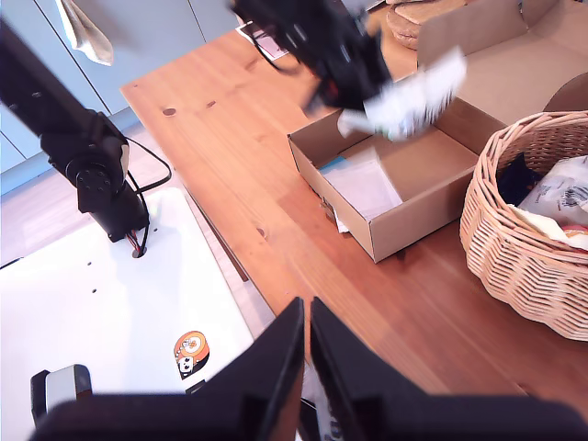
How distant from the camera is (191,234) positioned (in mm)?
555

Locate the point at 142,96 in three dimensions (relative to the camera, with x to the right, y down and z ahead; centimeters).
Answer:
(-32.8, -26.4, 87.0)

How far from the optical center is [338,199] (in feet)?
1.478

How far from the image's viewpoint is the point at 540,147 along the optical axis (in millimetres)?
392

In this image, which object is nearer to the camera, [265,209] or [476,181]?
[476,181]

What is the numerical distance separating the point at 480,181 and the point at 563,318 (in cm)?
12.6

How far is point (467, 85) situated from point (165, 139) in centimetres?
49.5

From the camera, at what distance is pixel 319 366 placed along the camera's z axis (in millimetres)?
105

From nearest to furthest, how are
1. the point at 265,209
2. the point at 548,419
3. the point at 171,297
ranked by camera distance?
the point at 548,419, the point at 171,297, the point at 265,209

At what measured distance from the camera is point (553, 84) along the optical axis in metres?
0.505

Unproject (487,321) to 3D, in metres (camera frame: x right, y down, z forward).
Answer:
(0.175, 0.092, 0.391)

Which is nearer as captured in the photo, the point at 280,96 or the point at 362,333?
the point at 362,333

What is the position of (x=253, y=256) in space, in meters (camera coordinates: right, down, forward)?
(-0.058, 0.042, 0.509)

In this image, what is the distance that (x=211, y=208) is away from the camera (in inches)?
23.13

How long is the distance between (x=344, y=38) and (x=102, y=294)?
16.18 inches

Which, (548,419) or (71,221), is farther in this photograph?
(71,221)

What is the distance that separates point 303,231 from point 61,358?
1.027 ft

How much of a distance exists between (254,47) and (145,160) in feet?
1.214

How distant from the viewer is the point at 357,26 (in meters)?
0.418

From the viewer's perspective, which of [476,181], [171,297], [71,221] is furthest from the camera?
[71,221]

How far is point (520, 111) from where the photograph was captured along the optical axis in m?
0.479

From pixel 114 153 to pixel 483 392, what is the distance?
453 mm

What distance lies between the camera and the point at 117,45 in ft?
6.650
